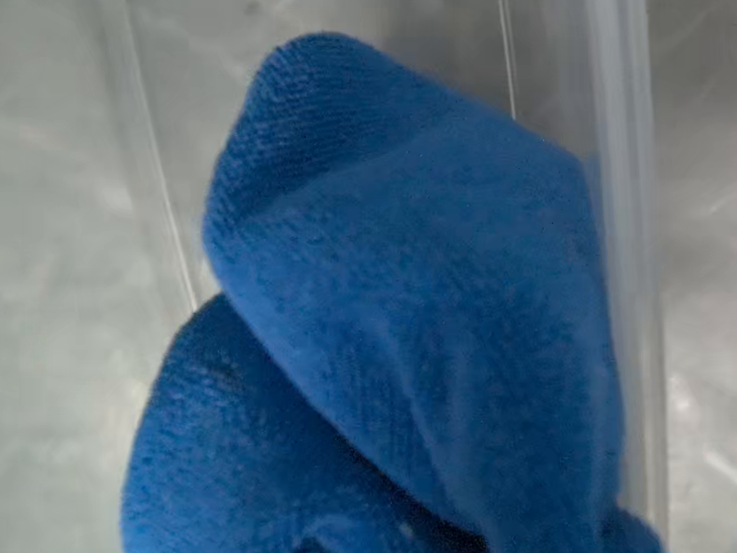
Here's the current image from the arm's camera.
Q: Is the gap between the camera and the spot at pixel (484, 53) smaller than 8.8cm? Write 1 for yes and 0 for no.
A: 0
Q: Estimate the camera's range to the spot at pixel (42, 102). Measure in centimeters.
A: 16.2cm.
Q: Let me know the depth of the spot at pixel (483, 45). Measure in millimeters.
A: 136mm.
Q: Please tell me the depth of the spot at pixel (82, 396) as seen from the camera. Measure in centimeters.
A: 18.5cm.
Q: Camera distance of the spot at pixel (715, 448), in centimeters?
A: 15.6cm.
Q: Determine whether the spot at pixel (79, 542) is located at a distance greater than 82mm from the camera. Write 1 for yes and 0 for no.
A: 1
